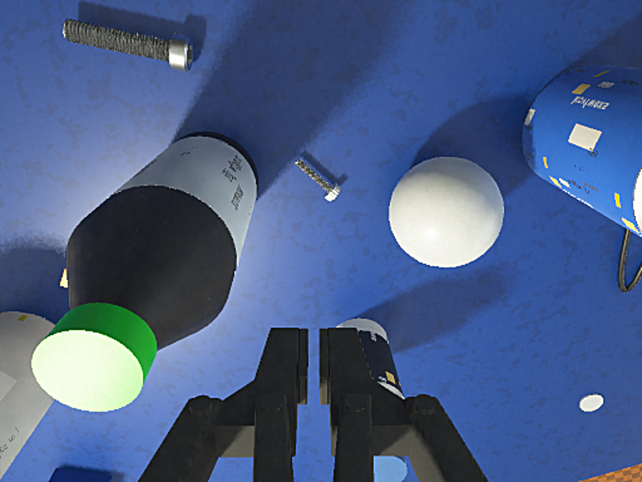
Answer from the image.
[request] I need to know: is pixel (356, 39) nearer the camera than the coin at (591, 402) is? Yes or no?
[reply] yes
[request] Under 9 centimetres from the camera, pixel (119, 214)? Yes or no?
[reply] no
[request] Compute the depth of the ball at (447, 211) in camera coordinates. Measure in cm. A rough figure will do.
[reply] Around 23 centimetres.
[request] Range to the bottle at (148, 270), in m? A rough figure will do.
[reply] The depth is 0.14 metres.
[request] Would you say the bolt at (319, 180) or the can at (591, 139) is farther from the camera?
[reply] That's the bolt.
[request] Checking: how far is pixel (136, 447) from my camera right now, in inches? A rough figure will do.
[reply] 15 inches from the camera.
